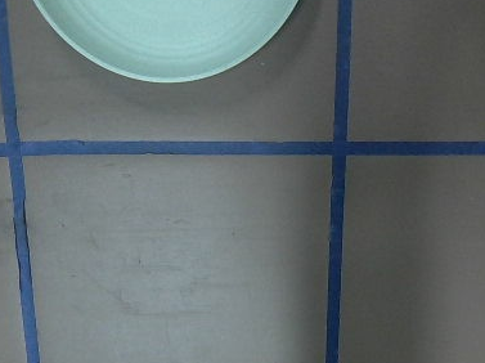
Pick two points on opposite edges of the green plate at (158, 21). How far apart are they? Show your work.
True size ~ 15.7 cm
Edges: (48, 21), (284, 21)
Apparent size = 284 - 48 = 236 px
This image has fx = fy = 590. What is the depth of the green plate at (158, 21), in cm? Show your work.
Depth = focal length * true size / apparent size = 590 * 15.7 / 236 = 39.2 cm
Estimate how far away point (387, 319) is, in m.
0.473
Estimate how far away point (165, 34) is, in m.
0.417
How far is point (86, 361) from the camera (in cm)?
48.3
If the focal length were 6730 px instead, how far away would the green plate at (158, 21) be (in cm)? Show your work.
Depth = focal length * true size / apparent size = 6730 * 15.7 / 236 = 447.7 cm
